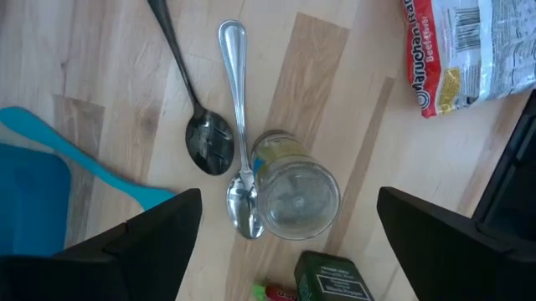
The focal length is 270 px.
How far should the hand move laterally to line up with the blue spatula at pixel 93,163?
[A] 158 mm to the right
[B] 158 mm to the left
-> B
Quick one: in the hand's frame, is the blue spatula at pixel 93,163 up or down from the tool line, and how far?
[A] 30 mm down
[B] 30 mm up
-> A
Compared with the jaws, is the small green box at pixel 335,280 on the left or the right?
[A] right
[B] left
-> A
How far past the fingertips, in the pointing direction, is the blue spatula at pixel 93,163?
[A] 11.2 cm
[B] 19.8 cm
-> A
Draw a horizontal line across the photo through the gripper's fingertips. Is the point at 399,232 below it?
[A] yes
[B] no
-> A
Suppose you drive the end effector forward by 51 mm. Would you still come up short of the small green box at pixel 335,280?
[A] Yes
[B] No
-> A
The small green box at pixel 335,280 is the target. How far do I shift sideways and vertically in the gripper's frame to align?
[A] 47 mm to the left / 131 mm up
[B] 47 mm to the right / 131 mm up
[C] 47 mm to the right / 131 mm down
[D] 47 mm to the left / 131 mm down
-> C
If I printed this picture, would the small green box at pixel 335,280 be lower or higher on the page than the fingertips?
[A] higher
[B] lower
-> B
